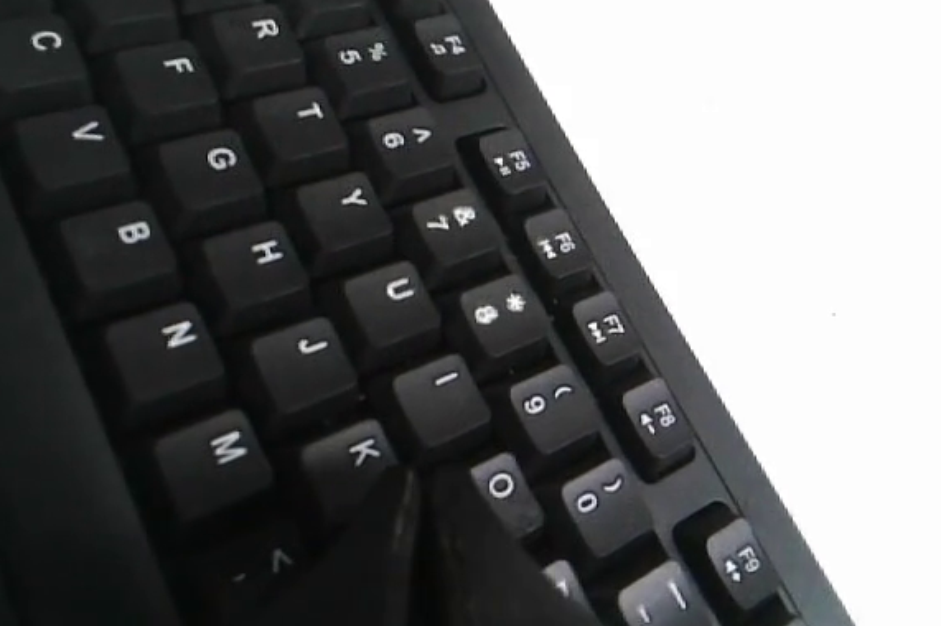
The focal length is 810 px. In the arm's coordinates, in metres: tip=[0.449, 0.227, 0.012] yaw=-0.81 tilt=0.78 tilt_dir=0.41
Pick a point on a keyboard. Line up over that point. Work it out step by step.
Keyboard: at (243, 247)
Spot straight below the gripper: (409, 573)
Offset right in the image ≈ -0.029 m
Offset up in the image ≈ 0.051 m
Image right, in the arm's axes = (cos(yaw), sin(yaw)) = (cos(-0.81), sin(-0.81)) = (0.689, -0.724)
Image up, in the arm's axes = (-sin(yaw), cos(yaw)) = (0.724, 0.689)
Move = offset right × image right + offset up × image up = -0.029 × (0.689, -0.724) + 0.051 × (0.724, 0.689) = (0.017, 0.056) m
New position = tip + move = (0.449, 0.227) + (0.017, 0.056) = (0.466, 0.283) m
Length of the move = √(0.017² + 0.056²) = 0.059 m
Lined up already (within 0.02 m)? 0.059 ≥ 0.02, so no
